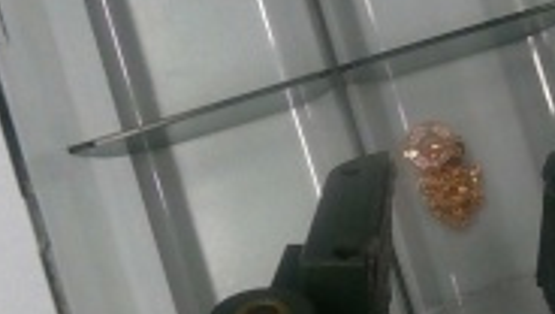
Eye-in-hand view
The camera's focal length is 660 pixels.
**Question:** What is the distance between the camera and the spot at x=218, y=131? (Unit: cm) No need to be exact.
**Answer:** 17

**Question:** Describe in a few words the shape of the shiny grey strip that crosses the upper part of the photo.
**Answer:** long and narrow, tapering at the left

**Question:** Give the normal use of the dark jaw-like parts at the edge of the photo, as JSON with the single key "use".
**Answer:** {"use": "grasping and holding objects"}

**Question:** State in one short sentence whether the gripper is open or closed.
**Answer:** The gripper is open.

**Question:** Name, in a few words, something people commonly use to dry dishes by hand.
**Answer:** a tea towel

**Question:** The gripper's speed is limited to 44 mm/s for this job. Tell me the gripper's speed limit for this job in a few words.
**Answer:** 44 mm/s

